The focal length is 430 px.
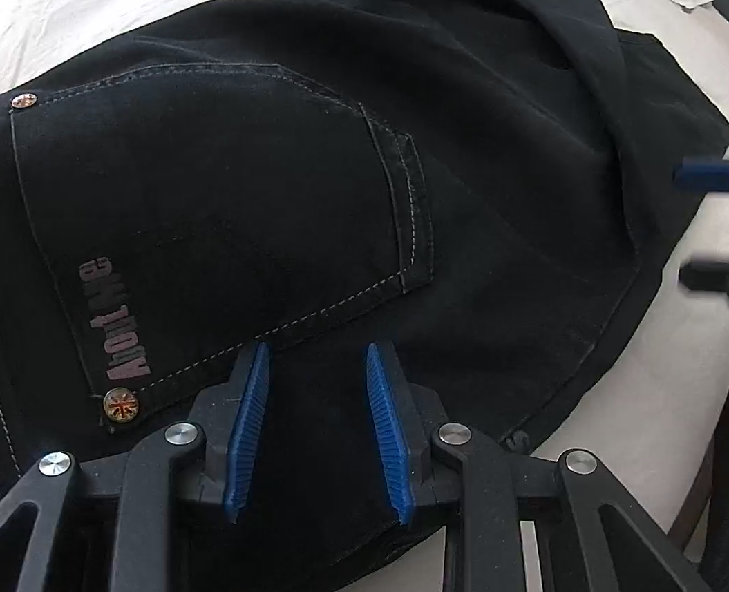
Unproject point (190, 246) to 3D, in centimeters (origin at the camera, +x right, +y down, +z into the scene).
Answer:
(-5.4, -1.5, 12.5)

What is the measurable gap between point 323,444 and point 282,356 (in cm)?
3.2

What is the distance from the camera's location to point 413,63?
0.644ft

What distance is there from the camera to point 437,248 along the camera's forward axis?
16.9 cm

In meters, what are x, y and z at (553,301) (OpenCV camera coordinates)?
(0.086, 0.004, 0.181)

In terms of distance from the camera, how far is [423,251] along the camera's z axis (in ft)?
0.543

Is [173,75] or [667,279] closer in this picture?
[173,75]

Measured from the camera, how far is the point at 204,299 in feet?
0.410

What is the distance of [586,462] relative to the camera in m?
0.073

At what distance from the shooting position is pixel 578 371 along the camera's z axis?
0.562ft

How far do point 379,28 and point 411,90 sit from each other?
38 millimetres

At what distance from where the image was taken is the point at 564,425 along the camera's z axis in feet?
0.583

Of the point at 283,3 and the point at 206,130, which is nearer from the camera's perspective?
the point at 206,130

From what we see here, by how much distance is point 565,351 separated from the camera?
0.561 ft

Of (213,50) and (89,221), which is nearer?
(89,221)

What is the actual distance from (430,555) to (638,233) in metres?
0.208

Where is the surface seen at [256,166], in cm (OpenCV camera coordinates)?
(-3.8, -4.5, 14.1)

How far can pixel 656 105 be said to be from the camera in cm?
31.1

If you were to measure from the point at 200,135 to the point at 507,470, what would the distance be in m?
0.137

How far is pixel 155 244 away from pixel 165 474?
3.12 inches

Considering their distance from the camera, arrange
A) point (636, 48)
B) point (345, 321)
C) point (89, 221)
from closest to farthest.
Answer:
1. point (89, 221)
2. point (345, 321)
3. point (636, 48)

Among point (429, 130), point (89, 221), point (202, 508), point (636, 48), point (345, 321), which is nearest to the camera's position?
point (202, 508)

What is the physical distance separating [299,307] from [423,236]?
0.193 ft
